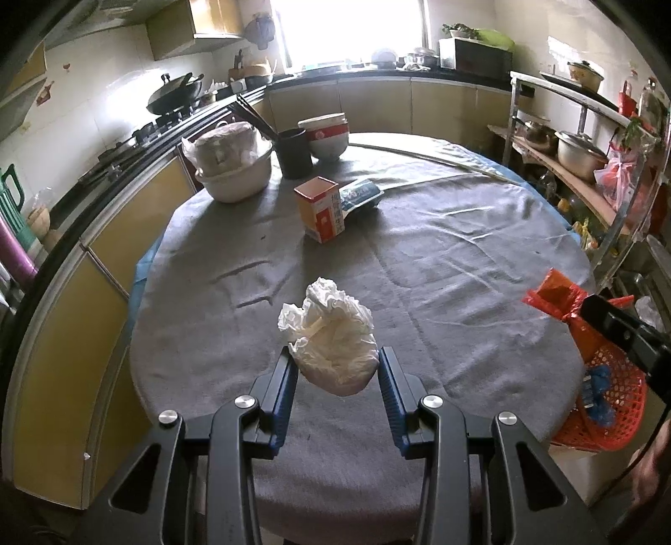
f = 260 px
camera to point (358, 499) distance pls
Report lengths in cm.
It's about 16.9 cm away.
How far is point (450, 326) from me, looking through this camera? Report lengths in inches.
Estimated at 10.5 in.
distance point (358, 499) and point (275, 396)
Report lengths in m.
Best guess: 0.174 m.
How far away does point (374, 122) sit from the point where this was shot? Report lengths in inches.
The depth is 51.9 in.
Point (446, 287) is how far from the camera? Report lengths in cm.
It's roughly 30.0 cm from the lens.
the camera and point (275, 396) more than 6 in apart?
No.
